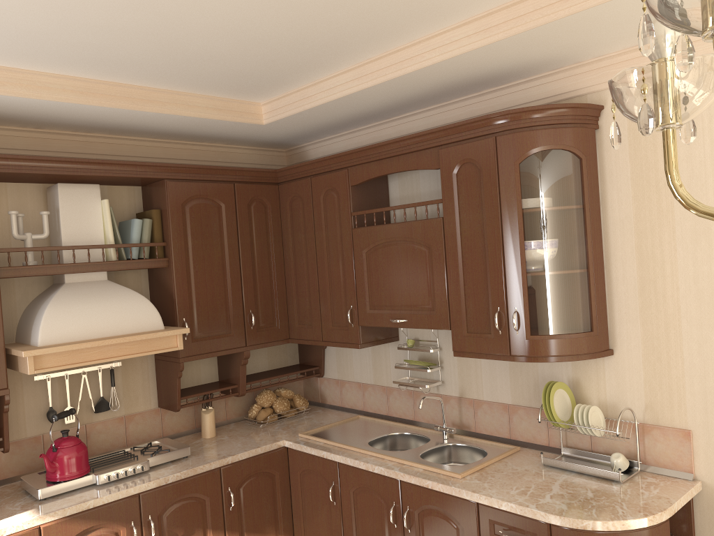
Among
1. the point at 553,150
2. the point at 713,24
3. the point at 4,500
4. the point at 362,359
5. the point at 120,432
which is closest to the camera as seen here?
the point at 713,24

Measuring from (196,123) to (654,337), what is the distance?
7.64 ft

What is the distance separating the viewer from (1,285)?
2908 millimetres

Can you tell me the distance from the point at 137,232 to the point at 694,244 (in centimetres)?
251

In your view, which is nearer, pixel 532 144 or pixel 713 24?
pixel 713 24

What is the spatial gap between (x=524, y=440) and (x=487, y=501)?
24.9 inches

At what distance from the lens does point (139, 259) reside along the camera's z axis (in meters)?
3.21

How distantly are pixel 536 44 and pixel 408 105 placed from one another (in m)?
0.89

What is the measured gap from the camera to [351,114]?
316cm

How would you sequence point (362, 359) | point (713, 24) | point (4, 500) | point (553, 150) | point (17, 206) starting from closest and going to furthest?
point (713, 24) < point (553, 150) < point (4, 500) < point (17, 206) < point (362, 359)

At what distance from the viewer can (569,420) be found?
260 centimetres

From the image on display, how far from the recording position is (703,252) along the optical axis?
2.28 m

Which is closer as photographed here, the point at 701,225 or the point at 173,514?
the point at 701,225

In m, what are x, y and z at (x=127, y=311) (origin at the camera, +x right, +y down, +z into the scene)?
(-1.10, 0.21, 2.96)

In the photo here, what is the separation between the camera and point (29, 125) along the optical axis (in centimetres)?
292

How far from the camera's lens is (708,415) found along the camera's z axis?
2.31 m

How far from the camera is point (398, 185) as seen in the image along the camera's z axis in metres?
3.37

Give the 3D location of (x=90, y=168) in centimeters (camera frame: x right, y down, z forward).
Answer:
(-125, -47, 289)

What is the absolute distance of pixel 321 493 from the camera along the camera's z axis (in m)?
3.07

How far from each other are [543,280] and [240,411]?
2099 mm

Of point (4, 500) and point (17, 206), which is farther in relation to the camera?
point (17, 206)

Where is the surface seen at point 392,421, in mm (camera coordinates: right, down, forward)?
(202, 860, 3475)

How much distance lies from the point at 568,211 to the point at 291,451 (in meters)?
1.84
